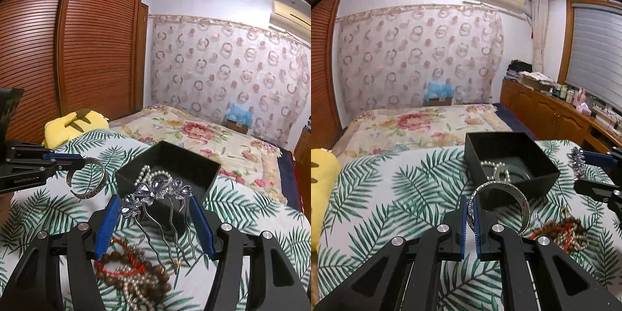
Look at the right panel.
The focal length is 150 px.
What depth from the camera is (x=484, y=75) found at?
6.284 ft

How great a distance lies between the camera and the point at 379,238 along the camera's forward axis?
15.0 centimetres

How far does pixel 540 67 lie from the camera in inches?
65.36

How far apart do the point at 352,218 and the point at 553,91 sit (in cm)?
205.3

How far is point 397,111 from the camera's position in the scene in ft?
3.885

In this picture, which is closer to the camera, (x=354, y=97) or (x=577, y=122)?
(x=577, y=122)

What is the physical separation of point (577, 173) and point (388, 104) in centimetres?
213.0

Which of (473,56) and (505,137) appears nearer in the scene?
(505,137)

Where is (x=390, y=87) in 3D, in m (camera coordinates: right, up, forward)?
(-1.008, 0.914, 1.613)

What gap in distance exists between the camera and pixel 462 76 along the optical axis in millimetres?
1863

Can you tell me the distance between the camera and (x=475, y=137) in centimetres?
27.1

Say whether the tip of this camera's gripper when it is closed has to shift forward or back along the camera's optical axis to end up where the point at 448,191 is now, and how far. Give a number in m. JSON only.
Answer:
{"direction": "forward", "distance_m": 0.100}

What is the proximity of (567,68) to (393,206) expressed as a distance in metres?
2.236

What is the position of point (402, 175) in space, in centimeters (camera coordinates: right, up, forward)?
(-11.5, -3.5, 24.4)

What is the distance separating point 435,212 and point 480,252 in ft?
0.477

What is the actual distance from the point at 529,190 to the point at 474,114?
1.123 m

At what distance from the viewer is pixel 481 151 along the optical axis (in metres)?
0.288

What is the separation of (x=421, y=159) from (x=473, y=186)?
4.55 inches

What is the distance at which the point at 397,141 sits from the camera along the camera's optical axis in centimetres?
82.7

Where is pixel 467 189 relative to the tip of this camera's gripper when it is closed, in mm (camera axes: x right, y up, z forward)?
(-2, -14, 106)

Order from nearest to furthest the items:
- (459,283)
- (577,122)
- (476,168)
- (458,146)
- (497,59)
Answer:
(459,283), (476,168), (458,146), (577,122), (497,59)

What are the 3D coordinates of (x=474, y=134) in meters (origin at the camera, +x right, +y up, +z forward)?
(0.015, 0.038, 0.268)

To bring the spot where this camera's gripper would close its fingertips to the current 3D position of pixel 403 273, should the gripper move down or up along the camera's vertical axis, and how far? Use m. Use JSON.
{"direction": "down", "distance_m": 0.017}

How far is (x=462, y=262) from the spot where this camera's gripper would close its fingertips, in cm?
8.7

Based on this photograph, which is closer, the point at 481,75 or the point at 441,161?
the point at 441,161

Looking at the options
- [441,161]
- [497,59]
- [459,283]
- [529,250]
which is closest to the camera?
[529,250]

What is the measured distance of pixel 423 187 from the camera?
228 mm
